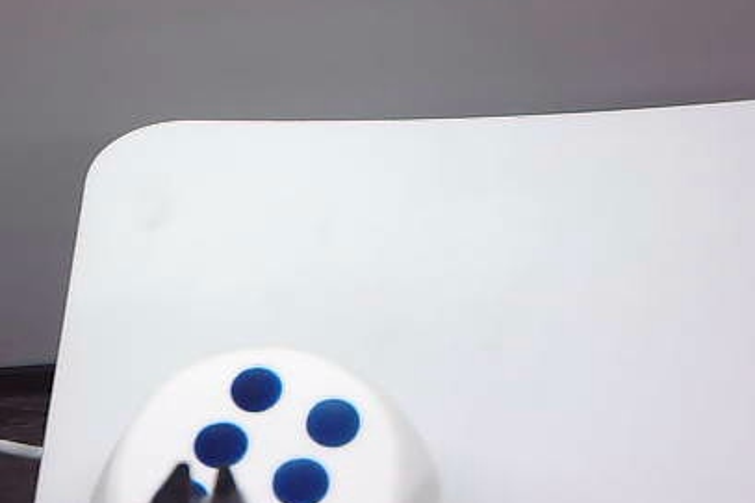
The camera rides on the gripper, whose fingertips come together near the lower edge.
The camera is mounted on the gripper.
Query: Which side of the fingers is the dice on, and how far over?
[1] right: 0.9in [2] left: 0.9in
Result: 1
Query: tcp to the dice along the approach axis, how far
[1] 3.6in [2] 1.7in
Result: 1
